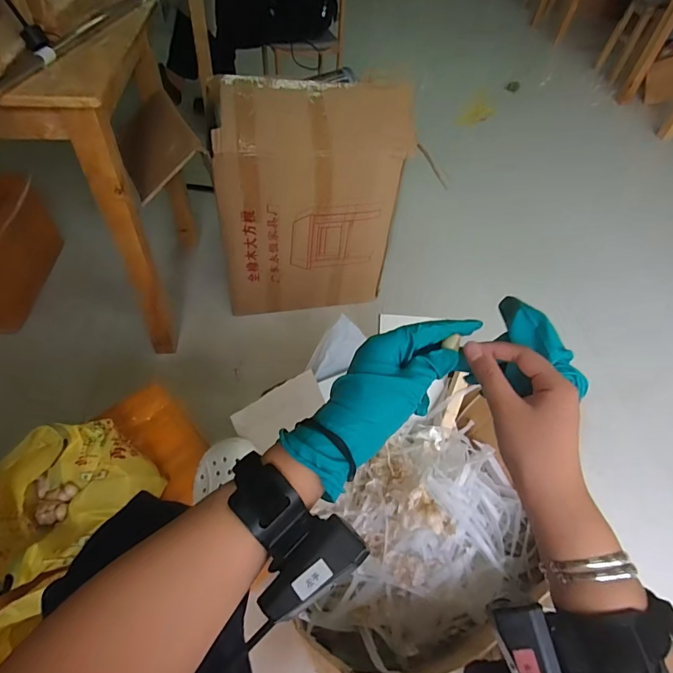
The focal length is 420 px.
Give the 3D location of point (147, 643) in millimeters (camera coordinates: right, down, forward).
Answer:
(-98, 159, 216)

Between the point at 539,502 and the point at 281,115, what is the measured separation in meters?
0.970

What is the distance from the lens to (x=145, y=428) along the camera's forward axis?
866mm

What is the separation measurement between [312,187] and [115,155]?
436 mm

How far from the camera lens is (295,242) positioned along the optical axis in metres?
1.185

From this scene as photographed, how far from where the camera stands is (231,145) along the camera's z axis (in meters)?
0.943

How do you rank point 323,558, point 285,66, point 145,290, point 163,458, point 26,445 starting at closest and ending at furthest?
point 323,558
point 26,445
point 163,458
point 145,290
point 285,66

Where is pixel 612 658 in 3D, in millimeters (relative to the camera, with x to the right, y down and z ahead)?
(155, 181, 236)

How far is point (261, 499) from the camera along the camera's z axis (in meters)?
0.259

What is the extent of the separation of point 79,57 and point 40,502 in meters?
0.840

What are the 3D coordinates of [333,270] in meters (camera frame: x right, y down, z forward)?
(-0.009, -0.206, 1.302)

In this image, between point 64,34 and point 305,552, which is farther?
point 64,34

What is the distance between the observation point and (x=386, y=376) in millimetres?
299

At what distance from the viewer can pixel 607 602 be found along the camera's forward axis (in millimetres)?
246

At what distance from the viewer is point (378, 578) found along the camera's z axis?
731 mm

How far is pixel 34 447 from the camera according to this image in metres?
0.693

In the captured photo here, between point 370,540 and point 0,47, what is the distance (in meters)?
1.062

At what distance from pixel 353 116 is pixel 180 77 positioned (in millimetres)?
1400

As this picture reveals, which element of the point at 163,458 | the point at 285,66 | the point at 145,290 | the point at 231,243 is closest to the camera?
the point at 163,458

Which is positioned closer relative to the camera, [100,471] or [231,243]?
[100,471]

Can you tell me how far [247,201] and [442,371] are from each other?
87.2 cm

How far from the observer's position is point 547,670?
251 mm
